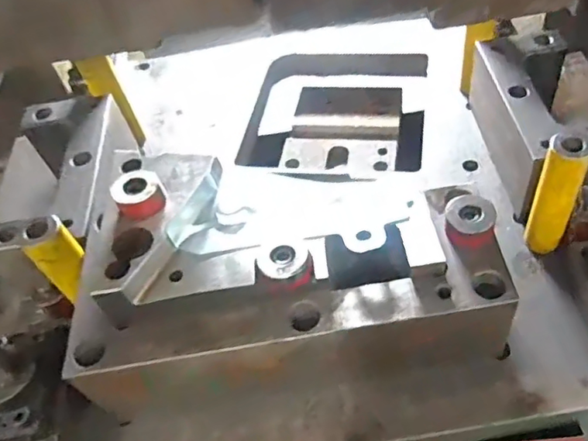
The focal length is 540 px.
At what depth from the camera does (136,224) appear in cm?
47.3

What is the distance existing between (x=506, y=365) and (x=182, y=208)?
0.338 meters

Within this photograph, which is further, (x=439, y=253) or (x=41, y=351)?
(x=41, y=351)

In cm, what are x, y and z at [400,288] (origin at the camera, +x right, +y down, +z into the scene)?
(9.4, 6.0, 46.0)

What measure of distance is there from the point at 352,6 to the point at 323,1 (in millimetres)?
12

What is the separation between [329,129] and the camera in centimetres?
84.8

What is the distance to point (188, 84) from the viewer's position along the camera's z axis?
0.896 meters

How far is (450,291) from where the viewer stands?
0.441 m

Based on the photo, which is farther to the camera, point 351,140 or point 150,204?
point 351,140

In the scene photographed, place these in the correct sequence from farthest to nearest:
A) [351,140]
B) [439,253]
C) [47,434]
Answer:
[351,140] → [47,434] → [439,253]

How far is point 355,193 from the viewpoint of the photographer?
53.8 cm

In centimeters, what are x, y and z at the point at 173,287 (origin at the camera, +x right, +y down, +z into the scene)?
(-9.8, 5.7, 45.8)

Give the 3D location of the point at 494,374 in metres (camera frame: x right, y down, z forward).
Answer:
(0.194, 0.149, 0.491)

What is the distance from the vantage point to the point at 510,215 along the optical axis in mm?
614

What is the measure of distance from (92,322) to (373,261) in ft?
0.845

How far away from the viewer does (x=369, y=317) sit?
0.441m

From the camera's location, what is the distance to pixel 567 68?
91.9cm

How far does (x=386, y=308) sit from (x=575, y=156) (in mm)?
223

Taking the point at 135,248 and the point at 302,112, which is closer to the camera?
the point at 135,248

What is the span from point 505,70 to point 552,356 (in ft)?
1.118

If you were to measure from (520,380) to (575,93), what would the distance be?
616 mm

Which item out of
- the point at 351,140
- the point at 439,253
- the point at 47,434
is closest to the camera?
the point at 439,253

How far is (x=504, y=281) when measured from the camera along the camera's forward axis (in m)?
0.438
